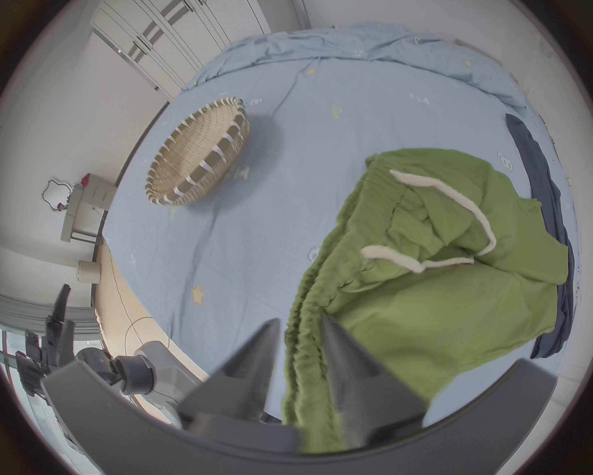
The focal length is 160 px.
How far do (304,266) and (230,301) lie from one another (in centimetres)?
13.1

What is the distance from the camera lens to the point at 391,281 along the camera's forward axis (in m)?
0.152

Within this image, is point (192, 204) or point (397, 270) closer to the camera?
point (397, 270)

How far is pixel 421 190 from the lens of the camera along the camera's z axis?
153 mm

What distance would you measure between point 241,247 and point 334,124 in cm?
27.7

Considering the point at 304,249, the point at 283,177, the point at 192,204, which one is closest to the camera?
the point at 304,249

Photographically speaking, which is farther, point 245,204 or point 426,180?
point 245,204

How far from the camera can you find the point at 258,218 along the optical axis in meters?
0.251

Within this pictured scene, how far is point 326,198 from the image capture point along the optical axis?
22.9 centimetres

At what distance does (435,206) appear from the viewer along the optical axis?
0.140m

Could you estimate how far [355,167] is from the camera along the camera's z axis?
0.747 ft

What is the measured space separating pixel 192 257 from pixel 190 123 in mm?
340

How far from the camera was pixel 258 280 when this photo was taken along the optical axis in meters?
0.228

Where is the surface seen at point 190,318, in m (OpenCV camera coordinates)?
(-0.196, 0.148, 0.244)

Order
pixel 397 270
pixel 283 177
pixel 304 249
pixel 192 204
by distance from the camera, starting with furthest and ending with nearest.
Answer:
pixel 192 204, pixel 283 177, pixel 304 249, pixel 397 270

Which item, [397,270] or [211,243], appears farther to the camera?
[211,243]

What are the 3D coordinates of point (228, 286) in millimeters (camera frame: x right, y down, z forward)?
(-108, 76, 239)

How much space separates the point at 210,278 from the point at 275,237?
0.454ft

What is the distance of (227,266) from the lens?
0.811ft

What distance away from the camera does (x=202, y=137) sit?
0.339 metres

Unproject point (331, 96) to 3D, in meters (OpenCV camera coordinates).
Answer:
(0.079, -0.312, 0.278)

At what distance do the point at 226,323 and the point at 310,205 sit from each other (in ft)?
0.745

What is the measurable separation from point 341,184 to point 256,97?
0.378 m
